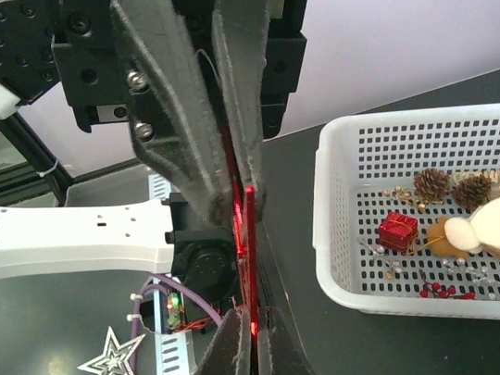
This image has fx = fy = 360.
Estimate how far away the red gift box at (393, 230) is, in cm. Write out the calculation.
Physical size ≈ 4.4 cm
Edges: (380, 226), (416, 237)
Size in pixels = √((416 − 380)² + (237 − 226)²) = 38 px
Distance = focal length × physical size / size in pixels = 360 × 4.4 / 38 = 41.7 cm
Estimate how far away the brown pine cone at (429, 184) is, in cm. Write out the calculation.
Physical size ≈ 4.3 cm
Edges: (414, 184), (449, 184)
Size in pixels = 449 − 414 = 35 px
Distance = focal length × physical size / size in pixels = 360 × 4.3 / 35 = 44.2 cm
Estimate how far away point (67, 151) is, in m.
0.652
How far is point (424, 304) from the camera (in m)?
0.308
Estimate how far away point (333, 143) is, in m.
0.468
